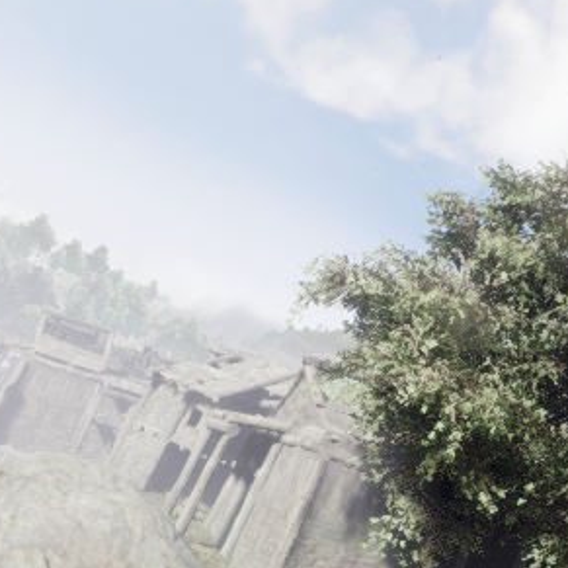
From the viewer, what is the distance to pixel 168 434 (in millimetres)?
33409

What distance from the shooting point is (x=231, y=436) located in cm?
2436

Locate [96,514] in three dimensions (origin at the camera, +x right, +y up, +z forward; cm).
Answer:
(-492, -632, 1736)

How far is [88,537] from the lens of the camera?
52.4ft

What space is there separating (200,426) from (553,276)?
76.0 feet

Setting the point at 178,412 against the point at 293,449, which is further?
the point at 178,412

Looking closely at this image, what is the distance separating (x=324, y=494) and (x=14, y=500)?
8812mm

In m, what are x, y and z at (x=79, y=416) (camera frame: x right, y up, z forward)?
(-14.34, -10.03, 48.00)

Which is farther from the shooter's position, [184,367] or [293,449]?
[184,367]

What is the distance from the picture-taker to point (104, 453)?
4602 cm

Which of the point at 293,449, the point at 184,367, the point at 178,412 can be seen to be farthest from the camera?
the point at 184,367

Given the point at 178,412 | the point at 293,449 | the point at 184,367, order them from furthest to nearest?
the point at 184,367 → the point at 178,412 → the point at 293,449

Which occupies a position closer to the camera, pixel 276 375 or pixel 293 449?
pixel 293 449

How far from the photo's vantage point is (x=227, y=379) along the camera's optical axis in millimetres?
35044

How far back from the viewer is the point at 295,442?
2257cm

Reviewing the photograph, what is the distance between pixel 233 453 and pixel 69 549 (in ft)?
62.8

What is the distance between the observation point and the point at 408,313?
13.4 meters

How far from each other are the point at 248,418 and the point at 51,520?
9.38 metres

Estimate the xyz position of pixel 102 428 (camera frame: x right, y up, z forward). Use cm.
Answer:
(-1290, -1101, 4828)

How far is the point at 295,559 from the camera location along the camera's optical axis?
63.3ft

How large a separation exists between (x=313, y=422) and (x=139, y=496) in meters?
6.39

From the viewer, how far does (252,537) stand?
872 inches

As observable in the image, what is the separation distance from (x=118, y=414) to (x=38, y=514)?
33141mm
